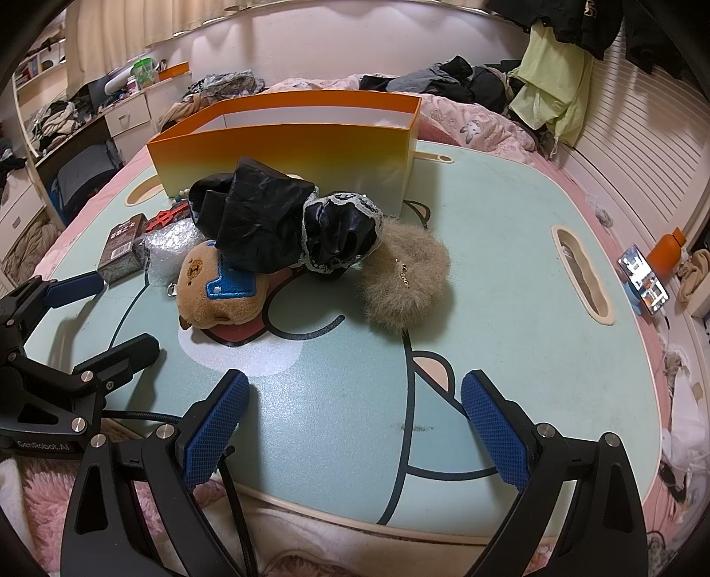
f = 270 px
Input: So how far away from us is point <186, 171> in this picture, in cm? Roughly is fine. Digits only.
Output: 18
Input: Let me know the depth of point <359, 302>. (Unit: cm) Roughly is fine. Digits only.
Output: 14
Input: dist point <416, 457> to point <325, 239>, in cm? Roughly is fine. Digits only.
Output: 10
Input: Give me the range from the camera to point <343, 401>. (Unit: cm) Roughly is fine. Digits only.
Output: 11
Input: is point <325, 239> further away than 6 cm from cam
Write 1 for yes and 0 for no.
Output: 1
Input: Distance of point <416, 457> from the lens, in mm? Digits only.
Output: 93
